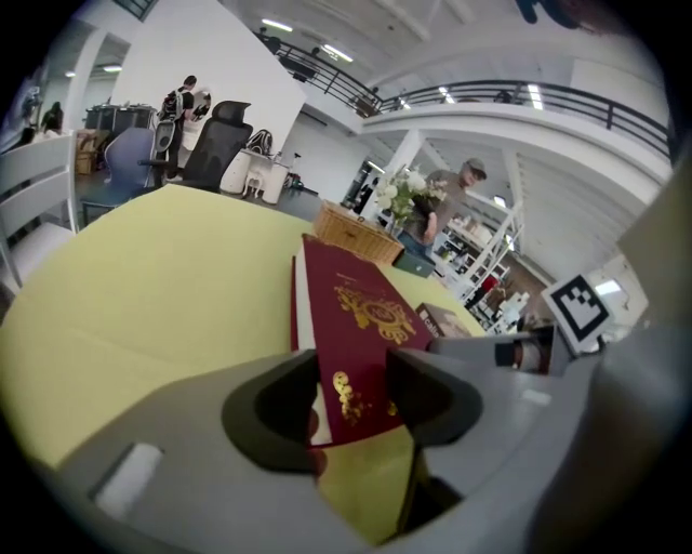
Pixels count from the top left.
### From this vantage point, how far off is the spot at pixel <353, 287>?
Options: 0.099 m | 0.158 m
0.158 m

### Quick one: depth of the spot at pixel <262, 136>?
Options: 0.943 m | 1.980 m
1.980 m

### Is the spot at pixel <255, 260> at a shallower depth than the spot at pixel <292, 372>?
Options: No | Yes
No

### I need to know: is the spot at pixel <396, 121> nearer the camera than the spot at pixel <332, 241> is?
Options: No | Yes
No

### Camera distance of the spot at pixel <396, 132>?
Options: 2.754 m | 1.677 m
2.754 m

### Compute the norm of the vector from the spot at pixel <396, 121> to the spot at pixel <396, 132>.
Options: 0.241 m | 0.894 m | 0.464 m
0.241 m

